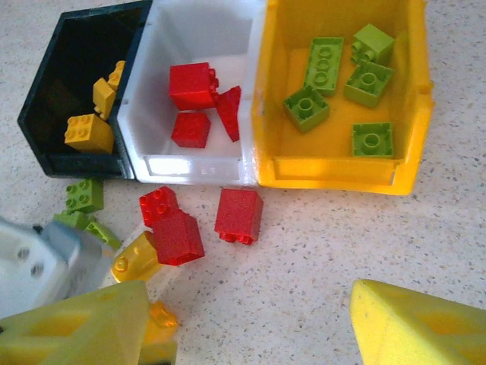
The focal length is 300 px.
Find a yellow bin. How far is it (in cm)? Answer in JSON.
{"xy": [316, 159], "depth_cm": 23.2}
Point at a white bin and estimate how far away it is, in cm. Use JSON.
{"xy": [216, 32], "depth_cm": 31.7}
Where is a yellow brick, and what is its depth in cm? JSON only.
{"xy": [88, 134], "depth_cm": 31.5}
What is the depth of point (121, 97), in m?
0.265
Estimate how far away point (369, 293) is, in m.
0.080
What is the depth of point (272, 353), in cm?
23.7
